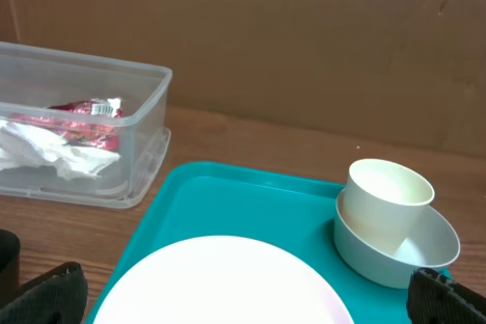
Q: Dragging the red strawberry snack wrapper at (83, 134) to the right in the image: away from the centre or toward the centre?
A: Toward the centre.
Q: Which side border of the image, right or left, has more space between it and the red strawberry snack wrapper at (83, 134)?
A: Right.
